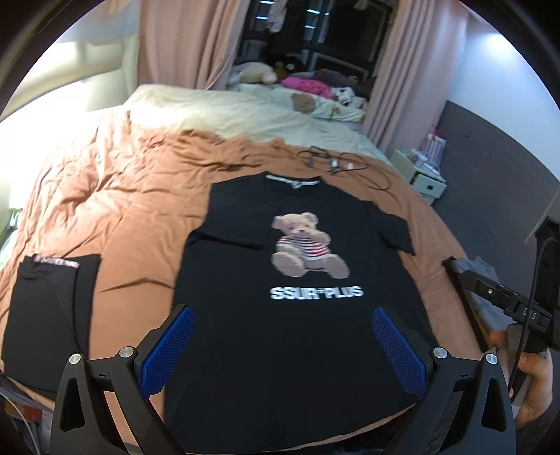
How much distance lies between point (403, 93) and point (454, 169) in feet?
2.48

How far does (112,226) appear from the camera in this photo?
426mm

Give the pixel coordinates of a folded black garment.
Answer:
(46, 308)

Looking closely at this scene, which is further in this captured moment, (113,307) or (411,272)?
(411,272)

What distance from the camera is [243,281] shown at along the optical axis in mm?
404

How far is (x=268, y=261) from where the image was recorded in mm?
453

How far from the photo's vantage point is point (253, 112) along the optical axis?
3.018ft

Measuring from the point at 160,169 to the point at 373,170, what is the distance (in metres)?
0.86

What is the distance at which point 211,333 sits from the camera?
1.041ft

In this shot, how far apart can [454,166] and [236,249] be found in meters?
1.89

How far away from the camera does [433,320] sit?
421mm

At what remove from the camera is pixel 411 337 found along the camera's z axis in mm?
75

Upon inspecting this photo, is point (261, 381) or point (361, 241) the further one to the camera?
point (361, 241)

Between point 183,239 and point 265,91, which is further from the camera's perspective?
point 265,91

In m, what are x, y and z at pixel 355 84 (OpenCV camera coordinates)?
(0.641, -1.384, 1.425)

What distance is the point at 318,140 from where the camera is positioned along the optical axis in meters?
1.03

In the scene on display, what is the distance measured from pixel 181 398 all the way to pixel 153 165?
68.3 centimetres

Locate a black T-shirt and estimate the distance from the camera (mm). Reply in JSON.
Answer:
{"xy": [298, 326], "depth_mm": 360}

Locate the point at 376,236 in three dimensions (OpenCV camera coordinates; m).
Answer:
(0.282, -0.020, 0.595)
